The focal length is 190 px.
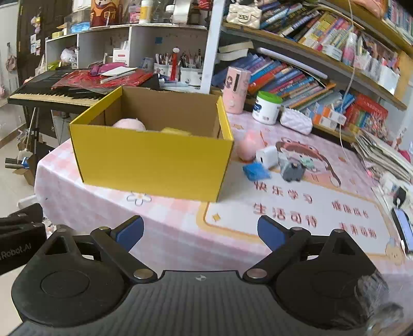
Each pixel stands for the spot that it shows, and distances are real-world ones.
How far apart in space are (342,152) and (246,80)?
0.466 metres

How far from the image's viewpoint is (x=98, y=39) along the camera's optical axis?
0.862 meters

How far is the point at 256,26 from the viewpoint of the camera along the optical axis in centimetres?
52.3

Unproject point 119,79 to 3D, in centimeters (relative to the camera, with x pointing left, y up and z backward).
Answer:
(31.2, 36.0, -64.0)

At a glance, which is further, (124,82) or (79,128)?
(124,82)

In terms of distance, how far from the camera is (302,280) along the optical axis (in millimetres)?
49

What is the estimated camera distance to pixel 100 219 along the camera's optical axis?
0.324 meters

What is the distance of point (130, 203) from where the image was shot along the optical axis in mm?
285

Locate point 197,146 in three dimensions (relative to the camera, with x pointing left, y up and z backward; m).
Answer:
(0.002, 0.033, -0.246)

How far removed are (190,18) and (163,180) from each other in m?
0.732

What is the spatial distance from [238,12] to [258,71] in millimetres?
263

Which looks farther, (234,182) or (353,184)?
(353,184)

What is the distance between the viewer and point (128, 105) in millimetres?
414

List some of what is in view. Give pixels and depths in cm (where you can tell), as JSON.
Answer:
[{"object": "pink soft toy", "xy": [129, 124]}, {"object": "pink checked table", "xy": [181, 233], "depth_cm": 26.8}]

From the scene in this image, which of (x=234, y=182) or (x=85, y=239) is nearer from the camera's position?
(x=85, y=239)

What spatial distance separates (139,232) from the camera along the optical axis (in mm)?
119

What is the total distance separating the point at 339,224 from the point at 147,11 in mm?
1024

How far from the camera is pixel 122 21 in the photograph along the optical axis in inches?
27.98
